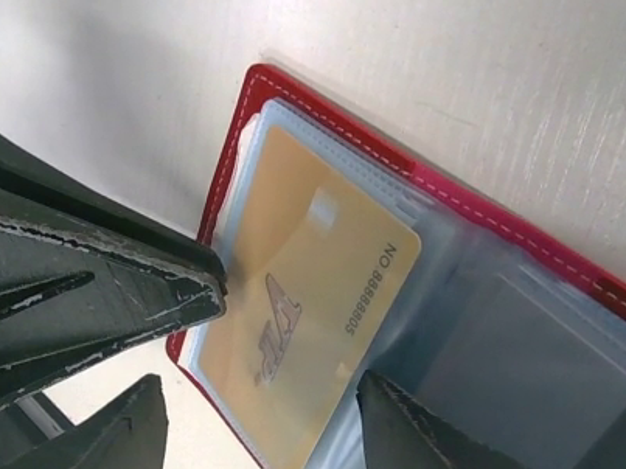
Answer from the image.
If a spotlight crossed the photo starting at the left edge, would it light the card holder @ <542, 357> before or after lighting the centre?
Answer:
after
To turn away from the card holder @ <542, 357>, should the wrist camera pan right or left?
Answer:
left
